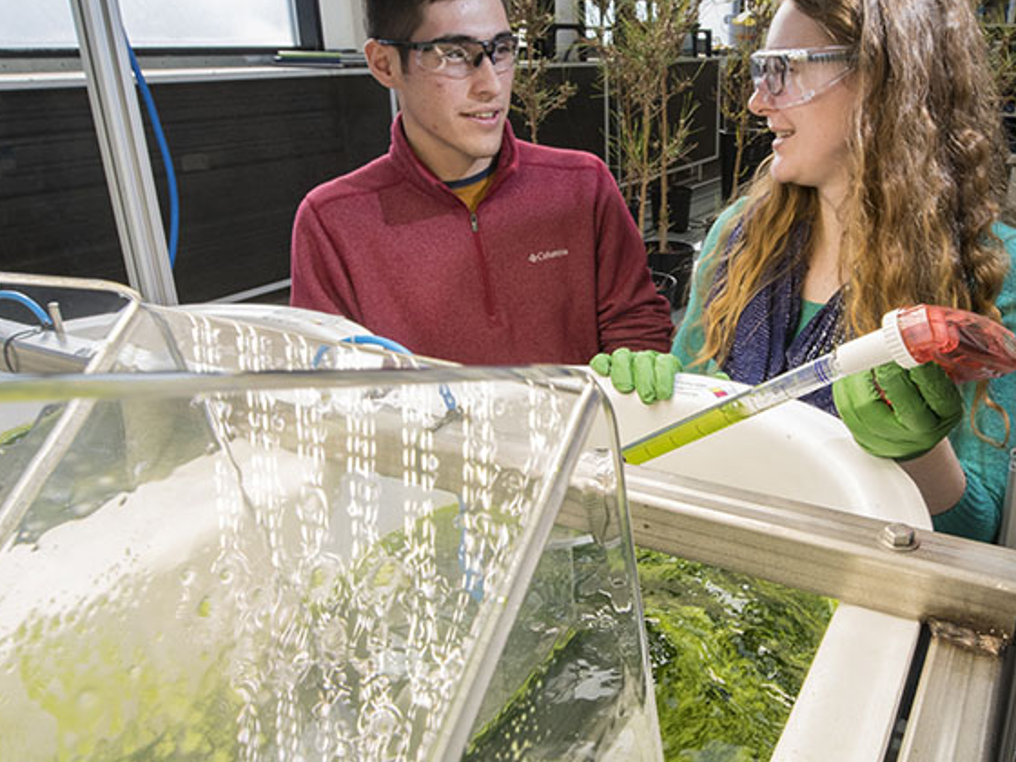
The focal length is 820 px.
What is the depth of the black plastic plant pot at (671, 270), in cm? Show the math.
Endpoints: (673, 238), (672, 309)
Physical span ≈ 29.2 cm
Apparent span = √((673 - 672)² + (309 - 238)²) = 71 px
Distance from the camera = focal length · physical span / apparent span = 820 · 29.2 / 71 = 337.2 cm
